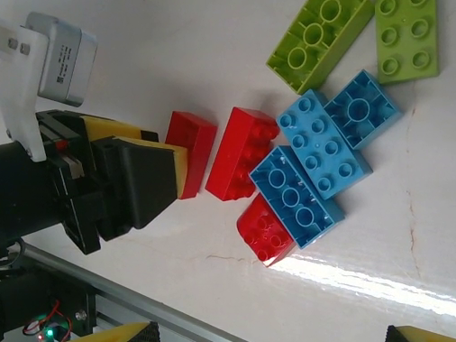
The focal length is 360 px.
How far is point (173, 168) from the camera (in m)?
0.244
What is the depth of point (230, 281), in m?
0.302
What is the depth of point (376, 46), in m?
0.211
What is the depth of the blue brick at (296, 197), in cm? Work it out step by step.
Actual size ~ 6.4 cm
Edge pixels: (265, 158), (324, 233)
Apparent size = sqrt((324 - 265)**2 + (233 - 158)**2) = 95 px
Distance = focal length * actual size / apparent size = 360 * 6.4 / 95 = 24.3 cm
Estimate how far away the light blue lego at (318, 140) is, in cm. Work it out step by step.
Actual size ~ 6.2 cm
Edge pixels: (294, 103), (348, 186)
Apparent size = sqrt((348 - 294)**2 + (186 - 103)**2) = 99 px
Distance = focal length * actual size / apparent size = 360 * 6.2 / 99 = 22.5 cm
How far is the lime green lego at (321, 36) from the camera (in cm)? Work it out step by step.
Actual size ~ 3.6 cm
Edge pixels: (296, 18), (344, 53)
Apparent size = sqrt((344 - 296)**2 + (53 - 18)**2) = 59 px
Distance = focal length * actual size / apparent size = 360 * 3.6 / 59 = 22.0 cm
